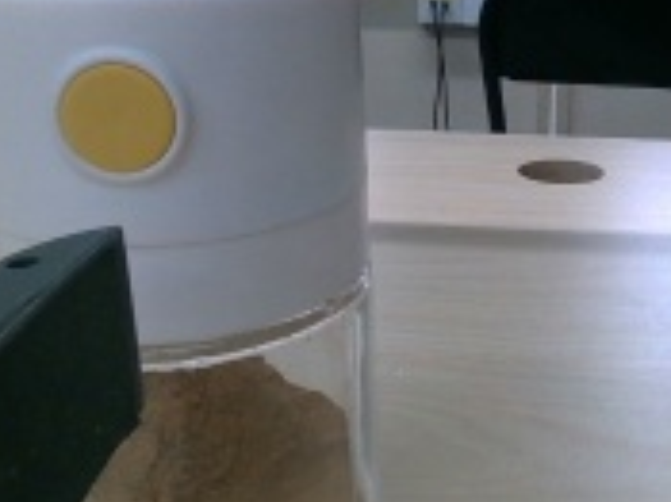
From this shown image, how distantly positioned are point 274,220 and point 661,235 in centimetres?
29.4

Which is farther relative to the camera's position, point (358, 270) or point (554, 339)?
point (554, 339)

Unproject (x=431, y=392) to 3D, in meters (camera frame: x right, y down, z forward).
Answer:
(0.030, 0.043, 0.258)

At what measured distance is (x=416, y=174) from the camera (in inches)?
18.67

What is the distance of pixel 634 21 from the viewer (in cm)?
84.7

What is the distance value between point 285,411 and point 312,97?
1.93 inches

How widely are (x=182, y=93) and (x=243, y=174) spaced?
0.045 ft

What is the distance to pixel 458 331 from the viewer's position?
0.293 metres

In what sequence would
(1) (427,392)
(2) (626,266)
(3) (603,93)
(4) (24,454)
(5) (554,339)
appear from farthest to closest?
1. (3) (603,93)
2. (2) (626,266)
3. (5) (554,339)
4. (1) (427,392)
5. (4) (24,454)

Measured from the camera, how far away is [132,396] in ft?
0.306

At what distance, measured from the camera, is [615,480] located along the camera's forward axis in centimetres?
21.2

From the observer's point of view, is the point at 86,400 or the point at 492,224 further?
the point at 492,224

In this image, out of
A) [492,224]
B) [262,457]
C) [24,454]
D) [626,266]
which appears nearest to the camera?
[24,454]

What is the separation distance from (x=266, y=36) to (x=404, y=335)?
0.646ft

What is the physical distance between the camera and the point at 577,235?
14.70 inches

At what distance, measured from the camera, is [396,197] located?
43.6 cm

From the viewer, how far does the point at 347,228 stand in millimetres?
131

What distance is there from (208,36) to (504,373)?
0.611ft

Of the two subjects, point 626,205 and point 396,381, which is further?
point 626,205

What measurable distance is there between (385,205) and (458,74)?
1198mm

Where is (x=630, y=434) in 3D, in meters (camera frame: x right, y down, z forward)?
(0.084, 0.052, 0.230)

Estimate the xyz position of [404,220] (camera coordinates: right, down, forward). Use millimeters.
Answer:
(35, -15, 402)

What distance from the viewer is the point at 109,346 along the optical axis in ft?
0.288
